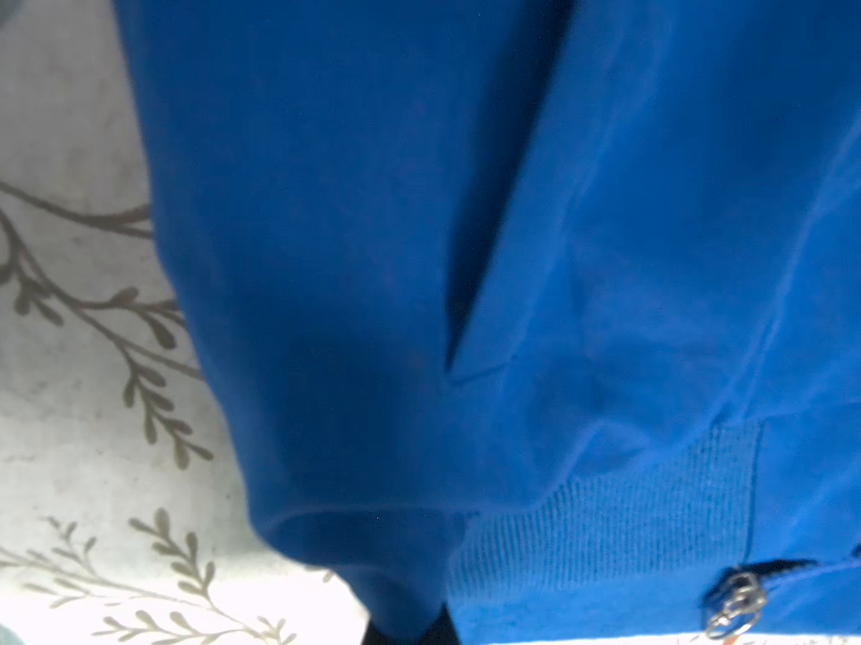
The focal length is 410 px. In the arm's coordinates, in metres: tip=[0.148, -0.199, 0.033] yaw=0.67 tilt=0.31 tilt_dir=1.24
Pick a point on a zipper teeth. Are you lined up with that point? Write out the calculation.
Zipper teeth: pixel (852, 562)
Spot straight below the gripper: (387, 541)
Gap right in the picture: about 0.168 m
Gap up in the picture: about -0.031 m
Picture right, in the arm's axes = (cos(yaw), sin(yaw)) = (cos(0.67), sin(0.67)) = (0.784, 0.621)
Picture up, in the arm's axes = (-sin(yaw), cos(yaw)) = (-0.621, 0.784)
Move = gap right * picture right + gap up * picture up = 0.168 * (0.784, 0.621) + (-0.031) * (-0.621, 0.784) = (0.151, 0.080) m
New position = tip + move = (0.148, -0.199) + (0.151, 0.080) = (0.299, -0.119) m
Length of the move = sqrt(0.151^2 + 0.080^2) = 0.171 m
Lined up (within 0.02 m)? 0.171 >= 0.02, so no
